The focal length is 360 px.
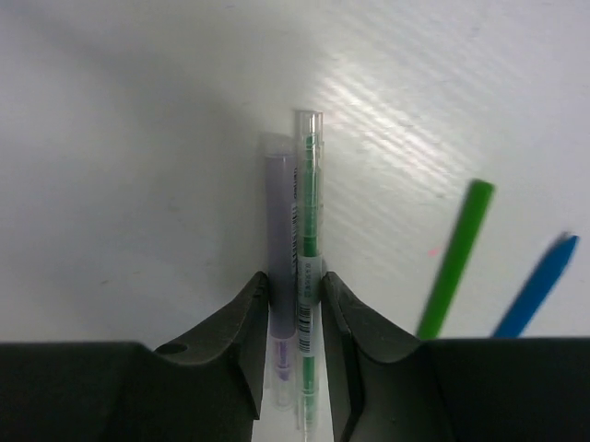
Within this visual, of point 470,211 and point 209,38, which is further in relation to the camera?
point 470,211

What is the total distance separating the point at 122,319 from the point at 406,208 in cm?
12.7

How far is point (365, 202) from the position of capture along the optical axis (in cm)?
14.2

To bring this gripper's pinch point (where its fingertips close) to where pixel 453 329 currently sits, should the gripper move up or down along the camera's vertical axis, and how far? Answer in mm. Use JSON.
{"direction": "down", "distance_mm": 25}

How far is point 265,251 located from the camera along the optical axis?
0.15 meters

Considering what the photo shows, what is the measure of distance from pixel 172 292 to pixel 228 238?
0.111 ft

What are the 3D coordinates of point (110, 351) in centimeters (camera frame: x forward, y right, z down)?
(3.3, -1.8, 1.2)

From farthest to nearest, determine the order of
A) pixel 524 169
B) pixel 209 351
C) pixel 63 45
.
pixel 524 169 > pixel 63 45 > pixel 209 351

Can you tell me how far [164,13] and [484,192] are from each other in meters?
0.13

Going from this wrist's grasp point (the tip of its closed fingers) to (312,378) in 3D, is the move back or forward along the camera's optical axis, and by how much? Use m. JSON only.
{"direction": "forward", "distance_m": 0.019}

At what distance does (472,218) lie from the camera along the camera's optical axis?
14.7 centimetres

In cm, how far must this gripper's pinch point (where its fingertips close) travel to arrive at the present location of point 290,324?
2.2

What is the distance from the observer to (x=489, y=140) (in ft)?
0.45

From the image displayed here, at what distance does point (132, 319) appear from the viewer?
15.4 centimetres

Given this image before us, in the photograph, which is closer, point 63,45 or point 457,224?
point 63,45

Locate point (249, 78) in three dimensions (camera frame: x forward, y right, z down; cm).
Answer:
(12.4, -1.7, -5.0)

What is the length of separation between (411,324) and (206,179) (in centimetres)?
10.9

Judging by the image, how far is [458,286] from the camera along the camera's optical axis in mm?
157

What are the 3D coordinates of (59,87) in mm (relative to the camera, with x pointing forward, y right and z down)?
(121, -81, -46)

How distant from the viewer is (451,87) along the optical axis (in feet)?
0.42

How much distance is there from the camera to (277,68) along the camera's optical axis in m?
0.12

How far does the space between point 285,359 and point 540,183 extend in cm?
13.1

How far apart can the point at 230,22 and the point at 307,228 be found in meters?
0.08

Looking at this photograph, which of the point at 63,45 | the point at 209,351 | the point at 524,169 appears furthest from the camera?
the point at 524,169

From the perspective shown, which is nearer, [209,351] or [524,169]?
[209,351]

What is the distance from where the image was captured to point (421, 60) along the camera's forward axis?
12.5 centimetres

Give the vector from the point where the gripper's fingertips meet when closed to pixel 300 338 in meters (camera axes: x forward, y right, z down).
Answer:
(0.011, 0.003, 0.028)
